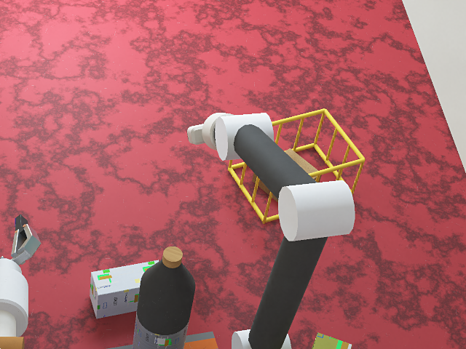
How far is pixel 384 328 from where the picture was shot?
178.6 cm

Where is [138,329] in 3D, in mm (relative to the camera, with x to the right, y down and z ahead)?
(-155, 254, 1544)

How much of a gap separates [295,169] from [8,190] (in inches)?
29.98

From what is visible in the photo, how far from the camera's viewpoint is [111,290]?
5.462 ft

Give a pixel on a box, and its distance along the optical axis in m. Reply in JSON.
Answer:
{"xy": [116, 289], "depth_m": 1.668}

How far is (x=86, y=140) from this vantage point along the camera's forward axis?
2011 millimetres

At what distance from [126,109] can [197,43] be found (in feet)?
0.999

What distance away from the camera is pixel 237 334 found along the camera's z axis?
5.094 feet

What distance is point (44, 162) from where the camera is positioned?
1951 mm

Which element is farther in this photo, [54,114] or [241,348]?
[54,114]

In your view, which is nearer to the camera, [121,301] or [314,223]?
[314,223]

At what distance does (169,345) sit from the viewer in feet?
5.072

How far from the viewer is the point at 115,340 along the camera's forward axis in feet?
5.515

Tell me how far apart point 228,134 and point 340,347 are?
391 mm

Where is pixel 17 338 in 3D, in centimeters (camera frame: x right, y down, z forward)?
(-25.8, 19.6, 112.4)

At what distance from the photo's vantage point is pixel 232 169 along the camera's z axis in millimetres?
2005

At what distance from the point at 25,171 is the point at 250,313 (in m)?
0.554
